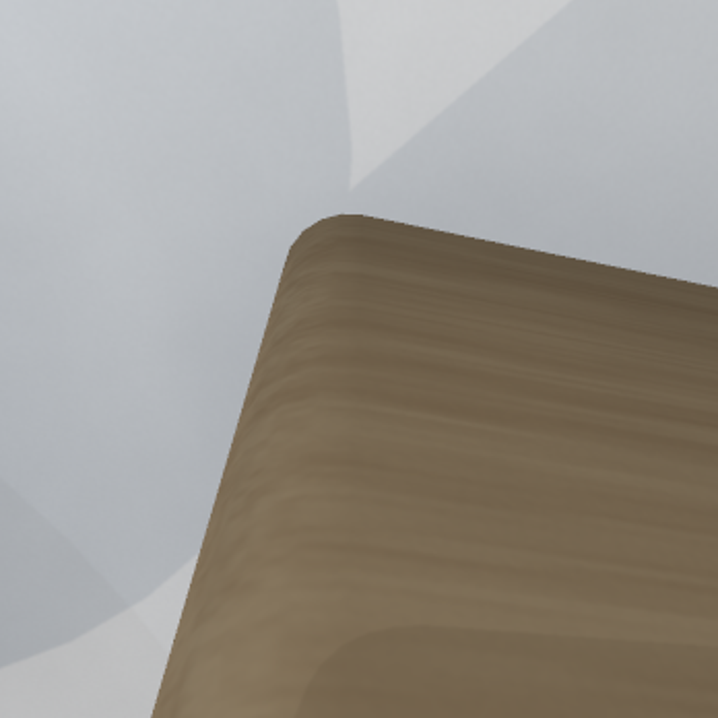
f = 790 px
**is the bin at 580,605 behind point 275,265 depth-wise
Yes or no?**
No.

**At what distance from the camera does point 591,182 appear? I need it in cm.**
10.5

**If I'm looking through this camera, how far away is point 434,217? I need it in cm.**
10.7

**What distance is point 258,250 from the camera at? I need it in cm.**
11.0

